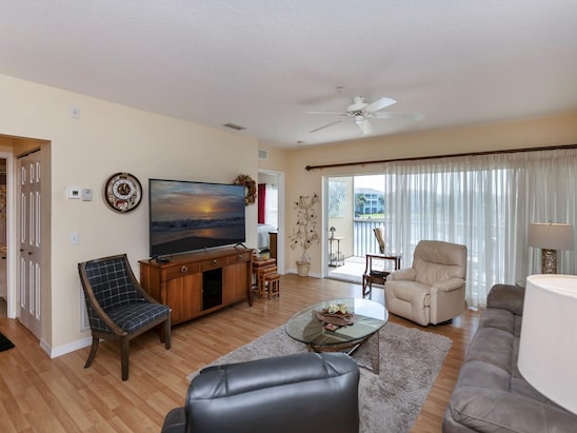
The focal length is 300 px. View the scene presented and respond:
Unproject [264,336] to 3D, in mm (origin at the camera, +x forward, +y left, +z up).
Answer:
(3346, 265, -1337)

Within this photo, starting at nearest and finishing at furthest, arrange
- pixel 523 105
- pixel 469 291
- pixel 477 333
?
1. pixel 477 333
2. pixel 523 105
3. pixel 469 291

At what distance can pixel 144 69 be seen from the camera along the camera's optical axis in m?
2.46

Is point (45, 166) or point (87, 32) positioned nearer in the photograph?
point (87, 32)

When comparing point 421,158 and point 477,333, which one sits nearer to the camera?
point 477,333

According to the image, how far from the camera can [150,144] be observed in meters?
3.65

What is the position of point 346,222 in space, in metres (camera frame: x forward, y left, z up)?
(7.54, -1.47, -0.15)

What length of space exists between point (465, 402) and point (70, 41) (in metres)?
3.20

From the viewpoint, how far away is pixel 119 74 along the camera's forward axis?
8.38 ft

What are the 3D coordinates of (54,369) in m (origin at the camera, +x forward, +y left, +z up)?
(2.69, 2.11, -1.38)

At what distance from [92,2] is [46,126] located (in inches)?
68.1

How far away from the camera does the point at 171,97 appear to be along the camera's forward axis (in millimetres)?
3108

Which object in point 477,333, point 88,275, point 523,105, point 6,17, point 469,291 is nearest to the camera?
point 6,17

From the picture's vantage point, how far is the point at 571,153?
3705 millimetres

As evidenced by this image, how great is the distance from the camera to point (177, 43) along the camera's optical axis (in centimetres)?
207

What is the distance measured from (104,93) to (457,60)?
3.24m

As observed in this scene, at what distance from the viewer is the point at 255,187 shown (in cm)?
498

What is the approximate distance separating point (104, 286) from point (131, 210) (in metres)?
0.90

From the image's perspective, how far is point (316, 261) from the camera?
6140 mm

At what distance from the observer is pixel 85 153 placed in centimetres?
308

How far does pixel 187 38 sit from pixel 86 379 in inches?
112

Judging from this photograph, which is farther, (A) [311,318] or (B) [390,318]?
(B) [390,318]

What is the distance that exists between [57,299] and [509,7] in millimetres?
4247
